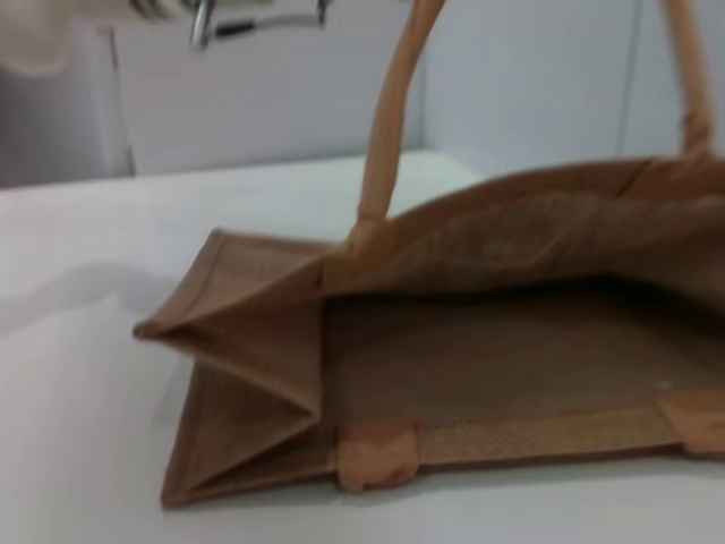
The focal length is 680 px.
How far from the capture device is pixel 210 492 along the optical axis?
29.0cm

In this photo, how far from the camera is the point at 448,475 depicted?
11.88 inches
